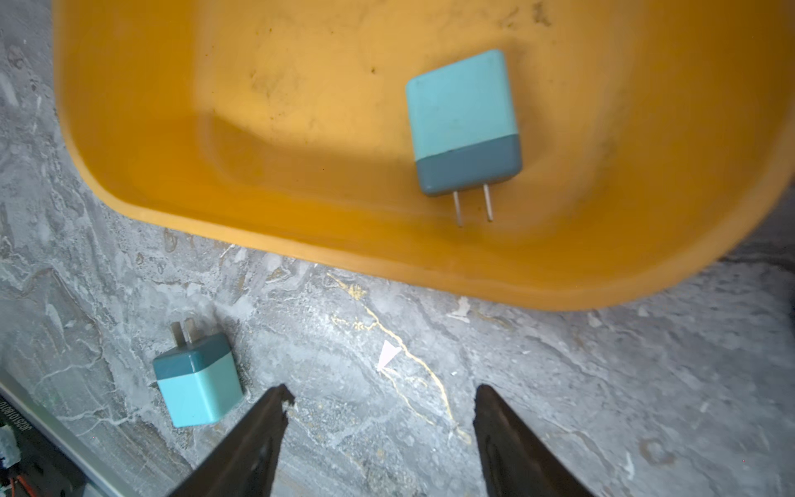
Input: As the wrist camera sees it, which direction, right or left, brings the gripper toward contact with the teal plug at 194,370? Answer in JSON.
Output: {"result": "left"}
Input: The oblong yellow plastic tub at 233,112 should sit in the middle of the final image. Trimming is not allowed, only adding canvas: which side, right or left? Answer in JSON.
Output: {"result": "left"}
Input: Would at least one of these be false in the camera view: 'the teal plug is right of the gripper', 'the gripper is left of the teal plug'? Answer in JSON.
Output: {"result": "yes"}
